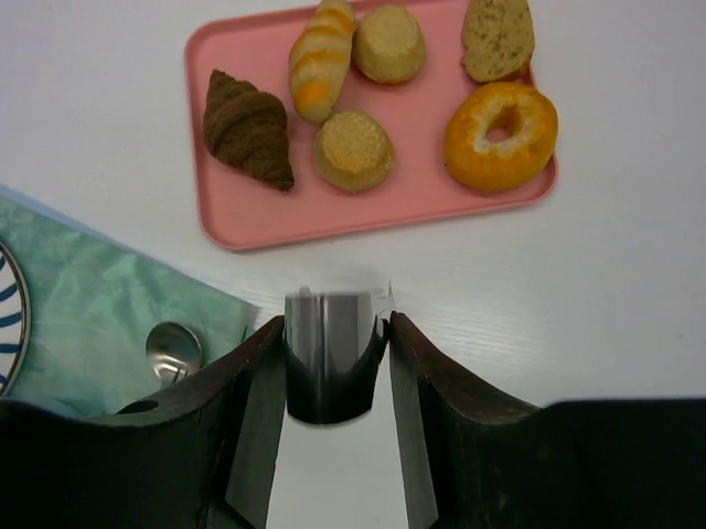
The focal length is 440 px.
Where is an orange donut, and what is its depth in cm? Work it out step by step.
Position in the image: (483, 164)
Edges: (445, 136), (556, 136)
Span in the image = 556 - 445 = 111 px
Actual span ≈ 8.7 cm
Depth = focal length * actual span / span in the image = 440 * 8.7 / 111 = 34.5 cm
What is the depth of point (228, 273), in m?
0.359
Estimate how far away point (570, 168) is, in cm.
37.7
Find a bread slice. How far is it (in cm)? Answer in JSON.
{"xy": [499, 30], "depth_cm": 37.2}
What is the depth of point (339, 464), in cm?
32.8
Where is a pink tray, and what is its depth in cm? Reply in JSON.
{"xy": [246, 215], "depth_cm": 36.8}
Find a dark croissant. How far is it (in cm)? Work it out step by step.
Position in the image: (246, 138)
Edges: (233, 166), (270, 94)
Span in the image = sqrt((270 - 233)^2 + (166 - 94)^2) = 81 px
Actual span ≈ 6.5 cm
Depth = focal length * actual span / span in the image = 440 * 6.5 / 81 = 35.3 cm
